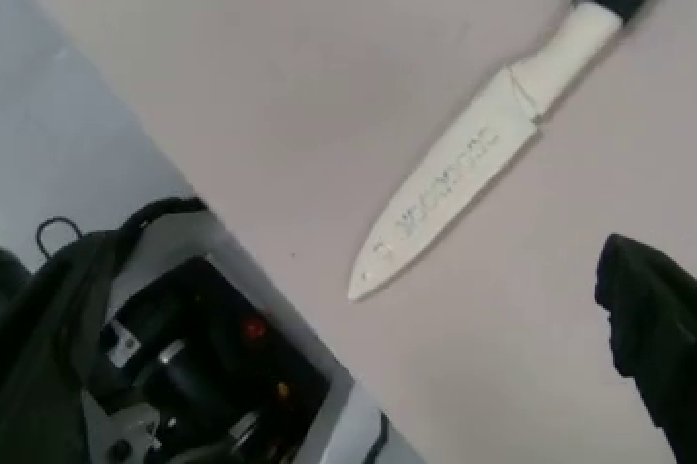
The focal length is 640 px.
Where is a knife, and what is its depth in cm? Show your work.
Location: (481, 143)
Edge pixels: (488, 80), (538, 124)
Span in the image = √((538 - 488)² + (124 - 80)²) = 67 px
Actual span ≈ 2.7 cm
Depth = focal length · actual span / span in the image = 640 · 2.7 / 67 = 25.8 cm
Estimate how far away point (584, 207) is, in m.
0.250
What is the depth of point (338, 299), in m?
0.272
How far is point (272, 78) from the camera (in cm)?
28.2
